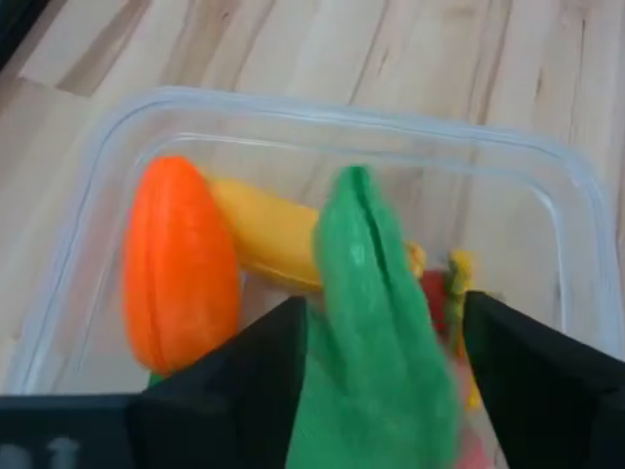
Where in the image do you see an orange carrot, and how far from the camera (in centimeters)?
(177, 266), 13.2 centimeters

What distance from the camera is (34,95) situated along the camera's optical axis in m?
0.224

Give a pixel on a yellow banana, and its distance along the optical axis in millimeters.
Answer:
(264, 235), 158 millimeters

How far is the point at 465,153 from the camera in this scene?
215 millimetres

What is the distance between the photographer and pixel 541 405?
0.067 metres

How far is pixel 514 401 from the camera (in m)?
0.075

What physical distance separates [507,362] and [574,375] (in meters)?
0.019

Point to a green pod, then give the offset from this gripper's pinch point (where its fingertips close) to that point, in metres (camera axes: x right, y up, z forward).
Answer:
[371, 300], offset (-0.002, 0.002, 0.009)

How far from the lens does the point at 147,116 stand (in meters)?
0.221

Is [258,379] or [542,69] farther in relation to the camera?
[542,69]

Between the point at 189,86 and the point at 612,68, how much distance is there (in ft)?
0.790

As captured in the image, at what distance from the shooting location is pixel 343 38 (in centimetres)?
23.8

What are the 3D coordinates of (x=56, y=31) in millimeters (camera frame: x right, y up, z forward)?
(-137, 109, 237)

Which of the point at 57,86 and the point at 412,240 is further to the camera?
the point at 57,86

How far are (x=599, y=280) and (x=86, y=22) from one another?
0.983ft

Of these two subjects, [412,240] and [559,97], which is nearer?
[412,240]

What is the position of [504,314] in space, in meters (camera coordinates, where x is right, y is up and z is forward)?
(0.041, -0.017, 0.086)

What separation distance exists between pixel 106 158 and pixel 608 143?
0.858ft

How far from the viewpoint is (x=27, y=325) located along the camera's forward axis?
0.187 meters

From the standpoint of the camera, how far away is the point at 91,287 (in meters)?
0.192
